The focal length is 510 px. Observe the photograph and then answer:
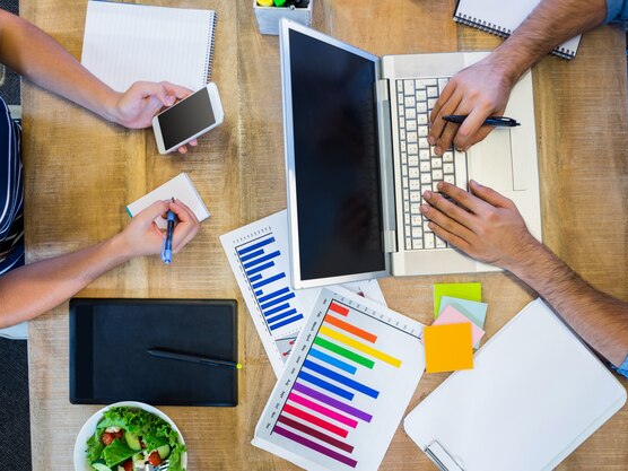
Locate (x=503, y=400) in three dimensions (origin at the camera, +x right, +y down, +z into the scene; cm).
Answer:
(34, 30, 92)

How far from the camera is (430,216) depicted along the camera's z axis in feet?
2.92

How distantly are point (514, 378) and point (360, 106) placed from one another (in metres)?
0.55

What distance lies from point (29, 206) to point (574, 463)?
43.4 inches

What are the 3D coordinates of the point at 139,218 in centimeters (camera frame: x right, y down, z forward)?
(-30, -3, 89)

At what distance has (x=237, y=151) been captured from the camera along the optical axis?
0.95 metres

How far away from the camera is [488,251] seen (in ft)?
2.91

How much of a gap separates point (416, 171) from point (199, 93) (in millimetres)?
402

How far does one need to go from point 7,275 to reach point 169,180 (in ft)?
1.11

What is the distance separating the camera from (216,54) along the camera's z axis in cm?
96

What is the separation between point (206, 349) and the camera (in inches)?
37.1

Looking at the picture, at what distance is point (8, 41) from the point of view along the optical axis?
0.91 meters

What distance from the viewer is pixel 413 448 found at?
3.06ft

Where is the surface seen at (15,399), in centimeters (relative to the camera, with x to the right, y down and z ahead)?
(-97, 53, 166)

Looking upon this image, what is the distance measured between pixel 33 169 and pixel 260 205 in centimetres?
43

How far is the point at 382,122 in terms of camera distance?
89 cm

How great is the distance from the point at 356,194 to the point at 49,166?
584 millimetres

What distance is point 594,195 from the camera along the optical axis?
36.7 inches
